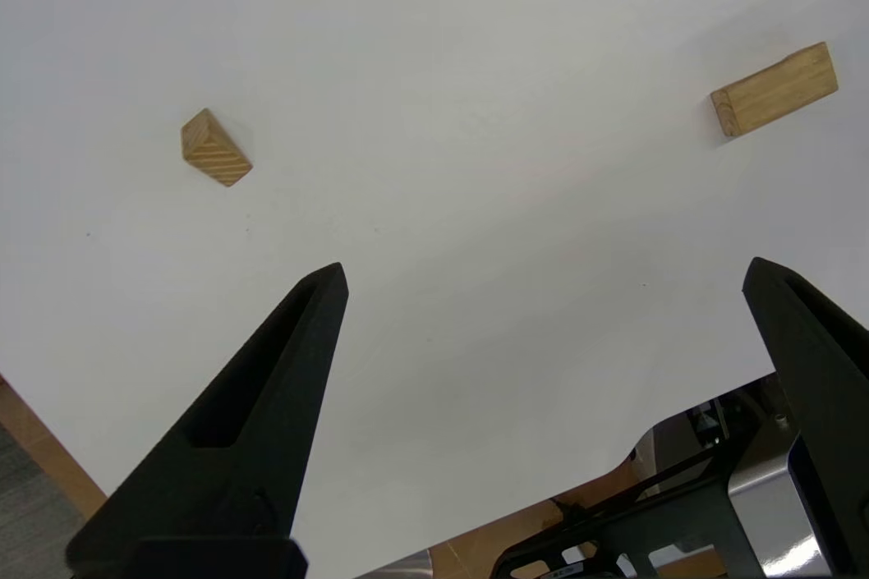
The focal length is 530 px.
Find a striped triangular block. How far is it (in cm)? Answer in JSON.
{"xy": [216, 148], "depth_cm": 34.5}
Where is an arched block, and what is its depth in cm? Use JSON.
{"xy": [775, 89], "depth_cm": 30.7}
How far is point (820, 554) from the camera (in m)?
0.428
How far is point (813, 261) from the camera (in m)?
0.366
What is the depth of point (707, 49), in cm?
33.2
